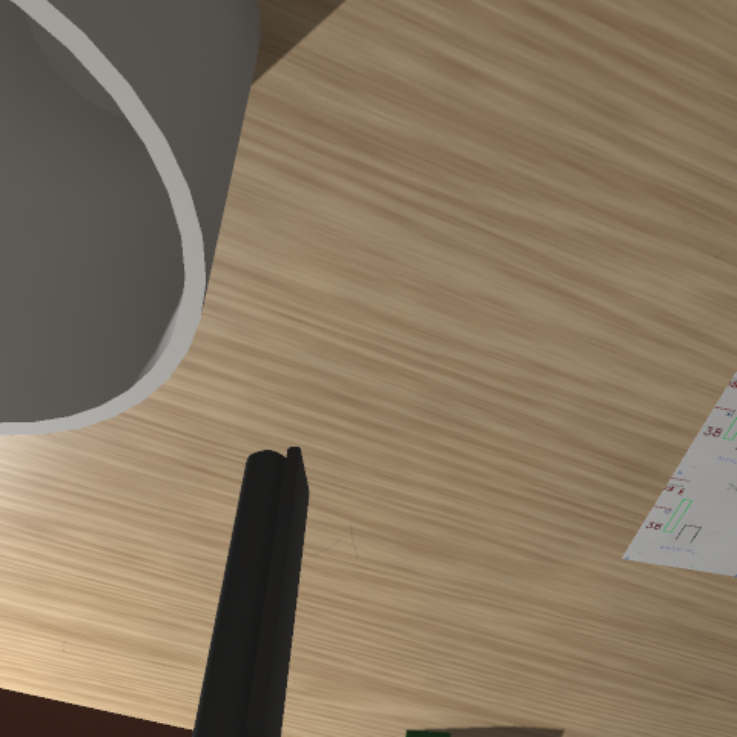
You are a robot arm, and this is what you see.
<question>How far am I from the cup, measured at the fingertips? [inches]</question>
<answer>5.5 inches</answer>
<question>How far are the tips of the gripper jaws from the spot at <161, 274>? [inches]</question>
<answer>3.8 inches</answer>
<question>Relative to where the hand is now, is the spot at <688, 165> left or right?</question>
<answer>right</answer>
<question>Could you estimate how far the spot at <538, 112> is from the fingertips of the gripper? [inches]</question>
<answer>5.0 inches</answer>
